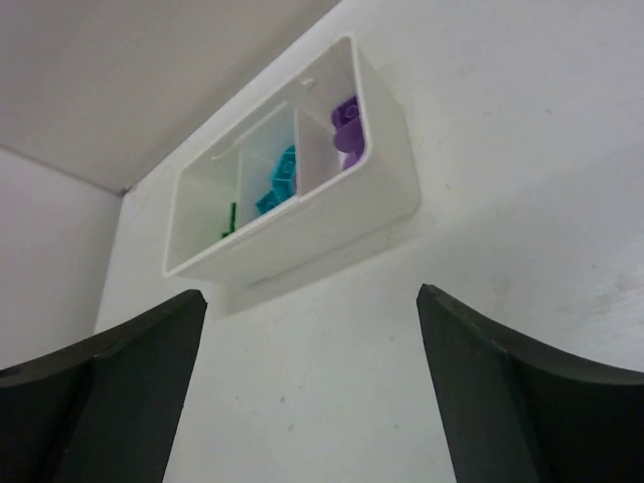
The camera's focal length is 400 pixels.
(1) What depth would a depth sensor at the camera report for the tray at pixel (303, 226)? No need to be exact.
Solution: Approximately 33 cm
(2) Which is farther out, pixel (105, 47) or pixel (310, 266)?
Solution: Pixel (105, 47)
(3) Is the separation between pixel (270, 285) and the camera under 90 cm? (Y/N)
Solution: Y
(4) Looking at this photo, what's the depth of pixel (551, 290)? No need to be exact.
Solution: Approximately 25 cm
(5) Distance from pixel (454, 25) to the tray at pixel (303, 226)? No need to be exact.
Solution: Approximately 24 cm
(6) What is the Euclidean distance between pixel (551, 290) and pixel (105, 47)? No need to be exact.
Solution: Approximately 67 cm
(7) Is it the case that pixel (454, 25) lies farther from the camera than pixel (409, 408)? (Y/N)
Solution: Y
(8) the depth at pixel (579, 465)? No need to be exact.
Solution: Approximately 6 cm
